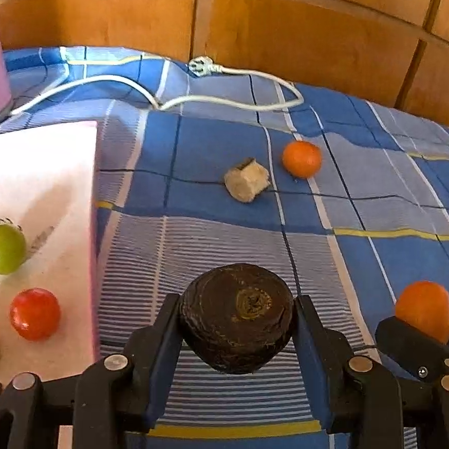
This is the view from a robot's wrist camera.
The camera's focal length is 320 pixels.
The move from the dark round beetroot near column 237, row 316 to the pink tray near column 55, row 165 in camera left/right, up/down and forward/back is 0.164m left, 0.082m up and 0.144m forward.
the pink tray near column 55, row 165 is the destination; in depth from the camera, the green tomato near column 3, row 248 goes farther
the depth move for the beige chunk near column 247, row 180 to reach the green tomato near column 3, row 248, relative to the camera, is closer
